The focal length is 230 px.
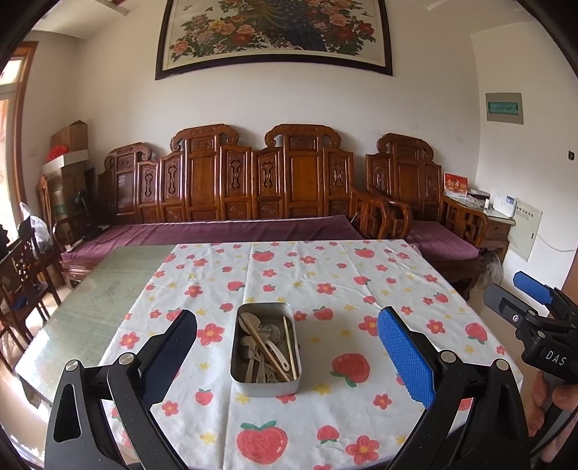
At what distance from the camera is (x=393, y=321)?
0.307 feet

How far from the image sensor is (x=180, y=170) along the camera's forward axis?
4.738 ft

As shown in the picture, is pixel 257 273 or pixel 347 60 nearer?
pixel 257 273

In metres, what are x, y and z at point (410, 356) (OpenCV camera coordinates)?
(0.051, 0.050, 0.074)

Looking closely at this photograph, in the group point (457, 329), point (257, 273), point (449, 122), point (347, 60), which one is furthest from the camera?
point (449, 122)

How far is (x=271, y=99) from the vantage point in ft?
4.476

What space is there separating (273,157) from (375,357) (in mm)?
1356

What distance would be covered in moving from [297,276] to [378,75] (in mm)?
1613

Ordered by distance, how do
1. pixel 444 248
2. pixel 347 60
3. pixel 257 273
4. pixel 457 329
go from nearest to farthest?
1. pixel 457 329
2. pixel 257 273
3. pixel 444 248
4. pixel 347 60

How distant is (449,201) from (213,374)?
1822mm

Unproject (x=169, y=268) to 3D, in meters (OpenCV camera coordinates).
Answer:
(-0.421, 0.114, 0.710)

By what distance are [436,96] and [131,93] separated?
8.253 feet

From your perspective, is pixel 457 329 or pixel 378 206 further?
pixel 378 206

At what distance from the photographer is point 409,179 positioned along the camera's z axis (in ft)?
4.942

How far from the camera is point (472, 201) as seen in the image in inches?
56.00

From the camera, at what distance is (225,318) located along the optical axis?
1.671ft

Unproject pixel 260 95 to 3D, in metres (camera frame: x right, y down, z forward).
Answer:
(-0.195, -0.979, 1.349)

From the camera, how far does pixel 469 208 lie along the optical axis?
3.926 ft

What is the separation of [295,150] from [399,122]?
0.860 metres

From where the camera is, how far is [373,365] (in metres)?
0.378

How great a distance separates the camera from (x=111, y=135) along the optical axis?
4.356 ft

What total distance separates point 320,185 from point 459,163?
4.443 feet

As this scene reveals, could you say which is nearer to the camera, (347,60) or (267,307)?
(267,307)
